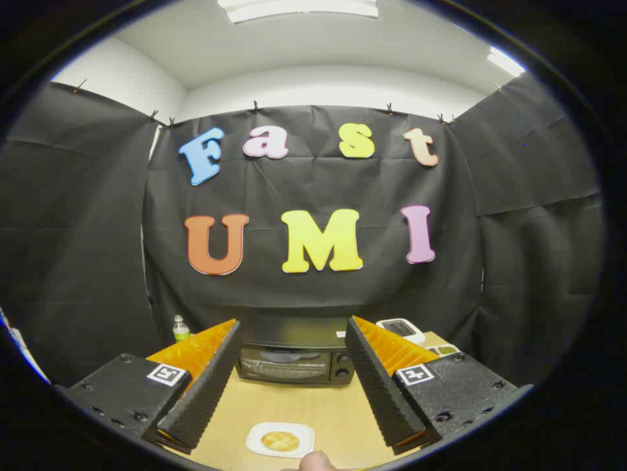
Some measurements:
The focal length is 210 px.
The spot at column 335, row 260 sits 37.9 in from the camera.
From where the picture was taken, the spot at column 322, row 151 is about 40.4 in away.
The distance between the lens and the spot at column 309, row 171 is 39.7 in.
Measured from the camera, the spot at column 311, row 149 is 40.5 in away.
